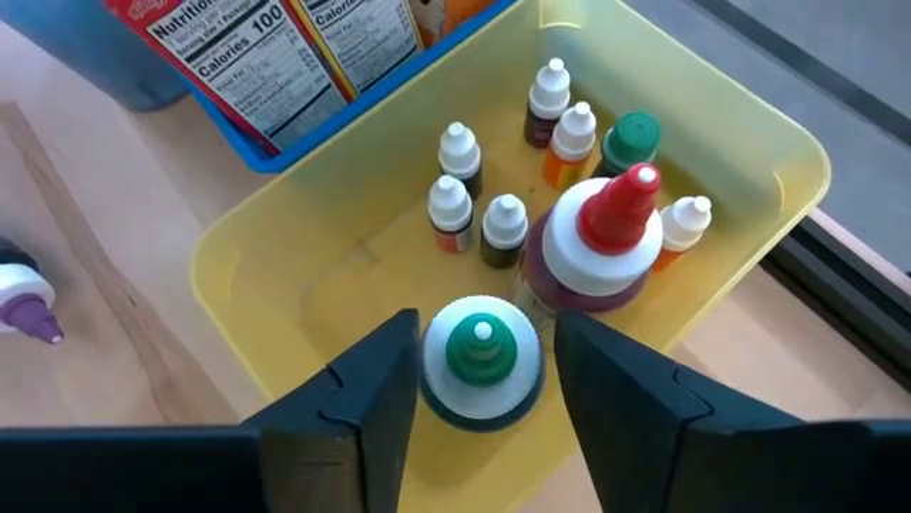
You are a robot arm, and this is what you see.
In the image, the green-capped bottle seen at (480, 352) is, relative to the yellow bin seen at (286, 270), on the right.
Vertical direction of the yellow bin seen at (286, 270) from the green-capped bottle seen at (480, 352) in the frame: up
Gripper direction (vertical, image) to get away from the red-capped bottle seen at (605, 235): down.
compared to the red-capped bottle seen at (605, 235), the yellow bin seen at (286, 270) is more to the left in this shot.
Pushing the yellow bin seen at (286, 270) to the red-capped bottle seen at (605, 235) moves it, in depth from the camera, closer
the depth move for the yellow bin seen at (286, 270) to reach the green-capped bottle seen at (480, 352), relative to the camera, is closer
